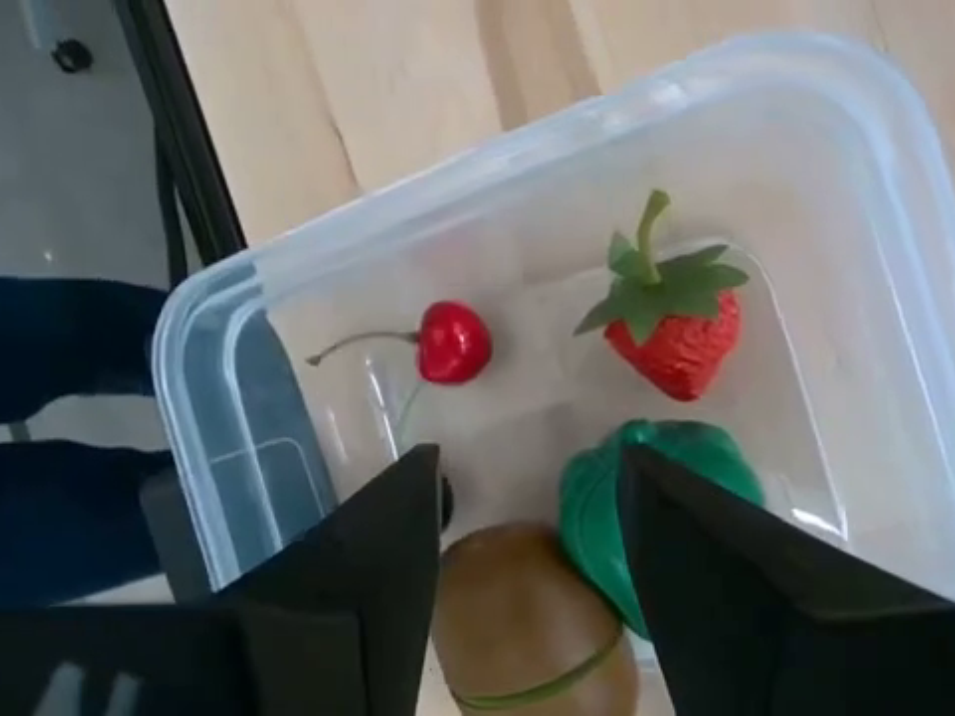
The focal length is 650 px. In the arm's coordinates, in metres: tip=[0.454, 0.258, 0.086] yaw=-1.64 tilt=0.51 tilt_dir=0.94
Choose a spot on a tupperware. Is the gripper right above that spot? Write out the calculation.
Tupperware: at (942, 299)
Where the gripper would land: (641, 397)
Error right in the image ≈ 0.059 m
Error up in the image ≈ 0.029 m
Image right, in the arm's axes = (cos(yaw), sin(yaw)) = (cos(-1.64), sin(-1.64)) = (-0.069, -0.998)
Image up, in the arm's axes = (-sin(yaw), cos(yaw)) = (0.998, -0.069)
Move = error right × image right + error up × image up = 0.059 × (-0.069, -0.998) + 0.029 × (0.998, -0.069) = (0.025, -0.061) m
Goal = tip + move = (0.454, 0.258) + (0.025, -0.061) = (0.479, 0.197) m
Distance to move = √(0.025² + (-0.061)²) = 0.066 m
Lined up (within 0.02 m)? 0.066 ≥ 0.02, so no
